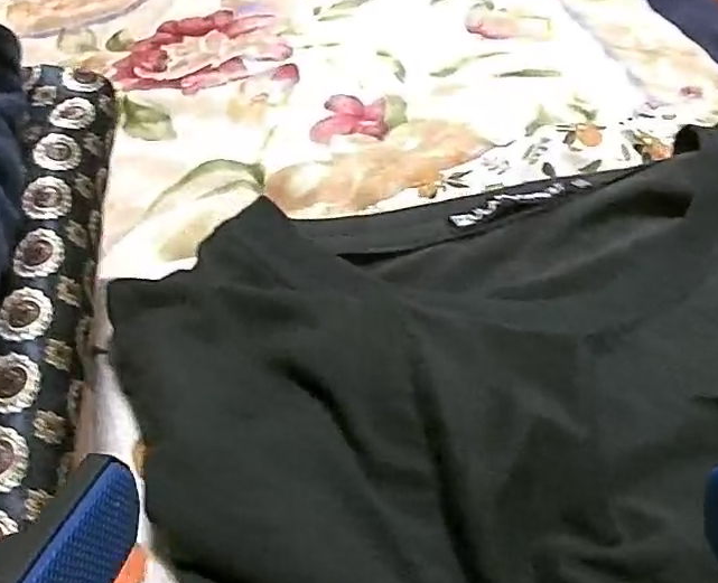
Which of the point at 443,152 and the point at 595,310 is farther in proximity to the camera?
the point at 443,152

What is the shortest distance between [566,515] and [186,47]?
862 millimetres

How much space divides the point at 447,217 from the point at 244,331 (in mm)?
87

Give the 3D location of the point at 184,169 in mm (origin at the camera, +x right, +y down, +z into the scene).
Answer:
(-180, -124, 689)

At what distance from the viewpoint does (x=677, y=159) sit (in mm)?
262

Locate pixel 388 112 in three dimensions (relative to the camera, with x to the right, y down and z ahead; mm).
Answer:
(31, -198, 748)

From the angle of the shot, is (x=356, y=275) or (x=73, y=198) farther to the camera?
(x=356, y=275)

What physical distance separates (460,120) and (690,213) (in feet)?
1.675

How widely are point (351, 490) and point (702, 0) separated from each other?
1124 millimetres

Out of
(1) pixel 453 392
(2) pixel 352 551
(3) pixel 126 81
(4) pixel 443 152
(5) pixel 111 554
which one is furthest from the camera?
(3) pixel 126 81

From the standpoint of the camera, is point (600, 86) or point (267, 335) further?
point (600, 86)

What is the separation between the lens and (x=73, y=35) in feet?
3.097

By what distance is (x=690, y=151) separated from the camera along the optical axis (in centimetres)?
26.5

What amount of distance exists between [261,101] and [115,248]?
0.269m

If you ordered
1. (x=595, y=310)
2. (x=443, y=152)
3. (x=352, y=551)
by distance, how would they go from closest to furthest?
(x=352, y=551) < (x=595, y=310) < (x=443, y=152)

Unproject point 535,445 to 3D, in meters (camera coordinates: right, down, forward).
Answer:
(0.047, 0.041, 0.177)

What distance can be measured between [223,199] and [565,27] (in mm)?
560

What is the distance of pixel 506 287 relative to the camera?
0.738ft

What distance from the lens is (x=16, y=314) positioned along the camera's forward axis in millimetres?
149

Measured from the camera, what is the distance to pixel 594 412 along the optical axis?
19.0cm

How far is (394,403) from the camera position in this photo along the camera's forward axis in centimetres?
18.7

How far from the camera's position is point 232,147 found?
71.5 centimetres

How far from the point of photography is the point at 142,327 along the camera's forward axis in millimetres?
205
